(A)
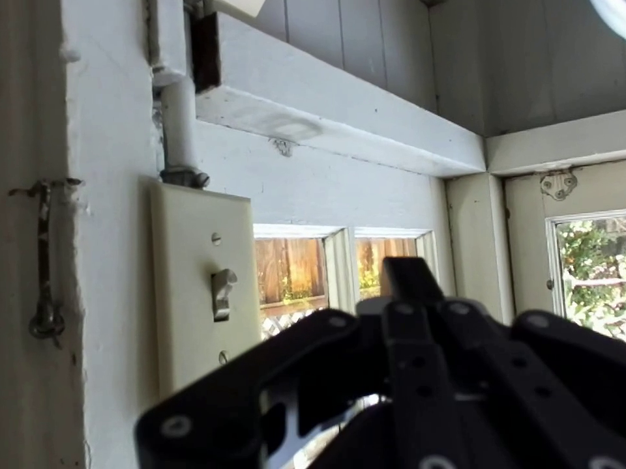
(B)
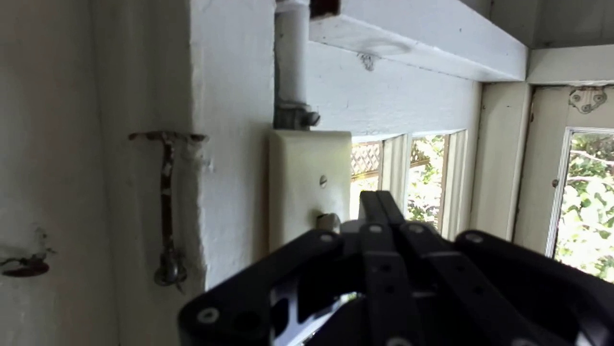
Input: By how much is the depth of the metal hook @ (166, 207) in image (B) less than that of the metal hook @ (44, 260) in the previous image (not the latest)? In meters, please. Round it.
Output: 0.06 m
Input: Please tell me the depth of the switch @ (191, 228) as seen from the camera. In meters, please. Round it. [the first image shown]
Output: 0.24 m
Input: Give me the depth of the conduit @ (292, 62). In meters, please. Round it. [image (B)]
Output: 0.18 m
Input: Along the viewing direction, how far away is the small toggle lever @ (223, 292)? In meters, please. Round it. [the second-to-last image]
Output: 0.24 m
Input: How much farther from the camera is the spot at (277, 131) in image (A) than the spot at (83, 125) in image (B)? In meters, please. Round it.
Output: 0.19 m
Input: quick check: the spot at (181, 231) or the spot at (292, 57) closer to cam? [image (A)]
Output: the spot at (181, 231)
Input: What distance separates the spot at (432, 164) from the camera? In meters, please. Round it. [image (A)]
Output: 0.53 m
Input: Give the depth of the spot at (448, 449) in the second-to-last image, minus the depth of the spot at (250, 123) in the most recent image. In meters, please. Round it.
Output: -0.08 m
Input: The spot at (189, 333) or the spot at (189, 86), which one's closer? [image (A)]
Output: the spot at (189, 333)
